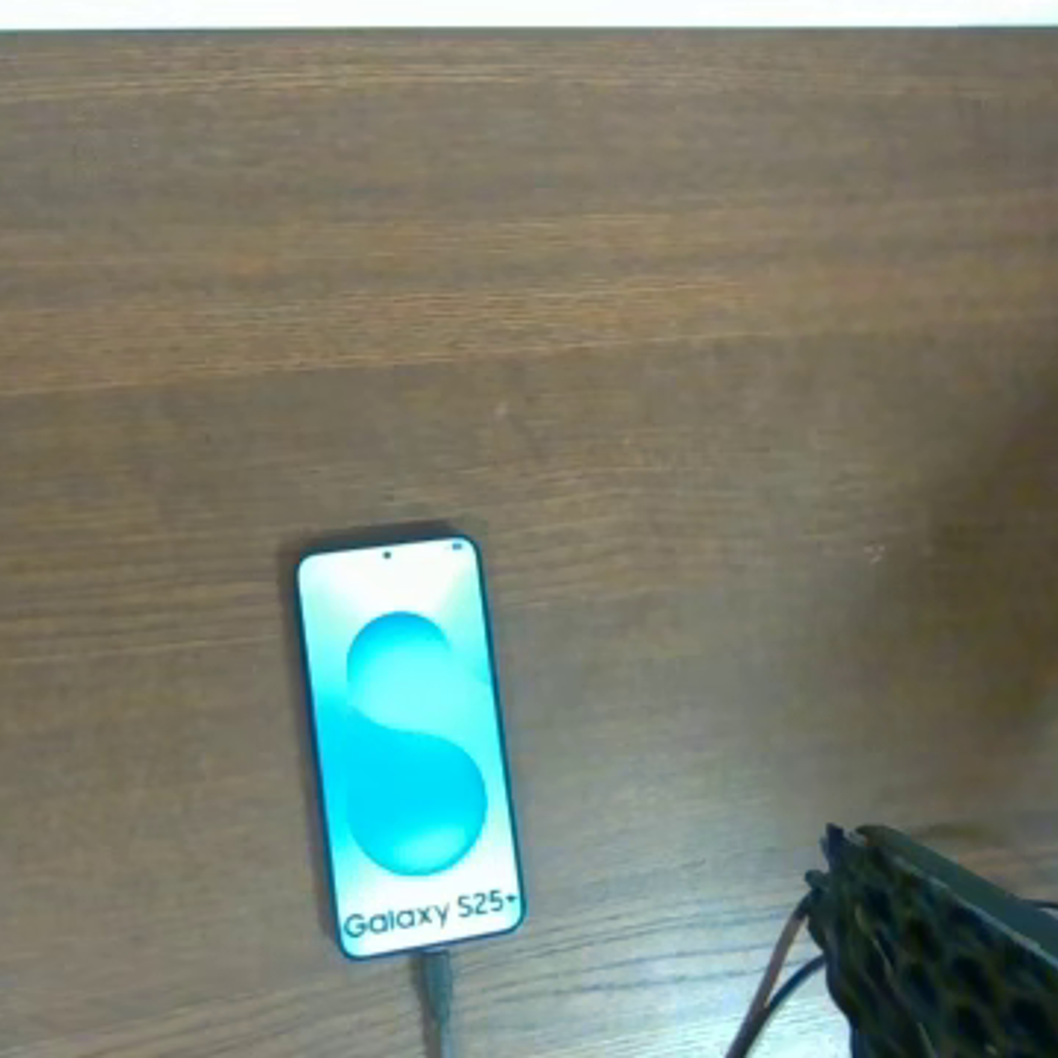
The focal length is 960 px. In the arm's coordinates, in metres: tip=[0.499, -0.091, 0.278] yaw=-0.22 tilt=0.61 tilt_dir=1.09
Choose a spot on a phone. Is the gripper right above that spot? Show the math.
Phone: at (389, 598)
Going straight down, the gripper lands at: (262, 709)
Gap right in the picture ≈ 0.047 m
Gap up in the picture ≈ 0.044 m
Picture right, in the arm's axes = (cos(yaw), sin(yaw)) = (cos(-0.22), sin(-0.22)) = (0.976, -0.218)
Picture up, in the arm's axes = (-sin(yaw), cos(yaw)) = (0.218, 0.976)
Move = gap right · picture right + gap up · picture up = 0.047 · (0.976, -0.218) + 0.044 · (0.218, 0.976) = (0.055, 0.033) m
Goal = tip + move = (0.499, -0.091) + (0.055, 0.033) = (0.554, -0.058) m
Length of the move = √(0.055² + 0.033²) = 0.064 m
Lined up (within 0.02 m)? 0.064 ≥ 0.02, so no
